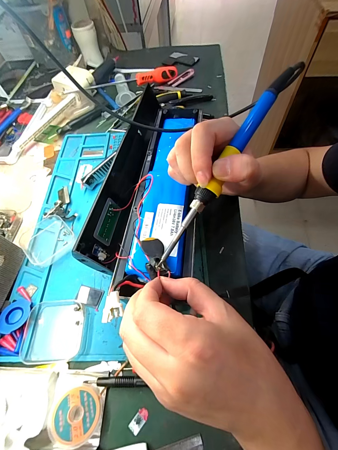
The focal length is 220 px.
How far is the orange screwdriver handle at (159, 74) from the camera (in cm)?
48.9
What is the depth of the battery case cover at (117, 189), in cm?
31.5
